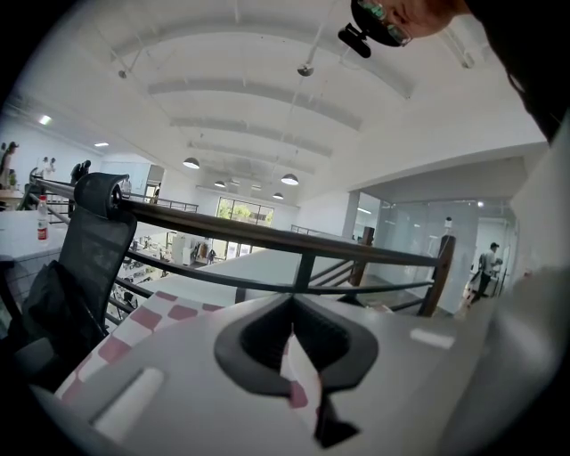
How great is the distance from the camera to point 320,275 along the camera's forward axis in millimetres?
2137

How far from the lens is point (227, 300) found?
63.57 inches

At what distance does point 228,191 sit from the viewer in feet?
17.102

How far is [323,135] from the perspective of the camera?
3170 millimetres

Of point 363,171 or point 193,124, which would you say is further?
point 193,124

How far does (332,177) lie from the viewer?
3720 millimetres

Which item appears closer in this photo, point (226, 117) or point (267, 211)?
point (226, 117)

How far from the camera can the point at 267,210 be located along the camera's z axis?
5348 millimetres

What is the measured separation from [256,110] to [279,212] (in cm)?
358.8

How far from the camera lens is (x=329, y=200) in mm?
3991

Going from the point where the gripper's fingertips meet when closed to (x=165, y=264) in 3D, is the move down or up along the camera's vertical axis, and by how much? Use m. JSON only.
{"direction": "down", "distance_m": 0.093}

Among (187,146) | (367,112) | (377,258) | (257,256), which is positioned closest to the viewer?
(377,258)

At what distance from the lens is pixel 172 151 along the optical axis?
351.4 cm

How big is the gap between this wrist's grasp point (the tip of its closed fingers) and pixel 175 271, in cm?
56.7

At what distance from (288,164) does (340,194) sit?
2318 mm

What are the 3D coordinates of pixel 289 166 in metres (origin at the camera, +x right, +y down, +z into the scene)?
(0.059, -2.293, 4.670)

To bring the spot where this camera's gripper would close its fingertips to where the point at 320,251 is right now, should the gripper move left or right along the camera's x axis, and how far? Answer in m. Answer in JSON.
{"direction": "right", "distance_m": 0.119}

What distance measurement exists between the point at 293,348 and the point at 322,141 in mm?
4296

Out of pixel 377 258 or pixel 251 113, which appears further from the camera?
pixel 251 113

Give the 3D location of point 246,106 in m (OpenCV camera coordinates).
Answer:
(-1.028, -2.992, 2.539)

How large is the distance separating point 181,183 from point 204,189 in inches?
38.79

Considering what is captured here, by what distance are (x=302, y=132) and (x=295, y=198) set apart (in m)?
2.591

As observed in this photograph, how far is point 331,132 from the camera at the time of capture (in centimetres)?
295.4

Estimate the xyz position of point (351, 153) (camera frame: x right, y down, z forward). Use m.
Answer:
(1.558, -1.856, 2.902)

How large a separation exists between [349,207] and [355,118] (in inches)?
84.76

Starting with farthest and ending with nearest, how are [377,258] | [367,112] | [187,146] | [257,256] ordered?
1. [187,146]
2. [367,112]
3. [257,256]
4. [377,258]

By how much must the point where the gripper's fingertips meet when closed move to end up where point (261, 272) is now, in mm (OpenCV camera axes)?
(-381, 554, 1687)
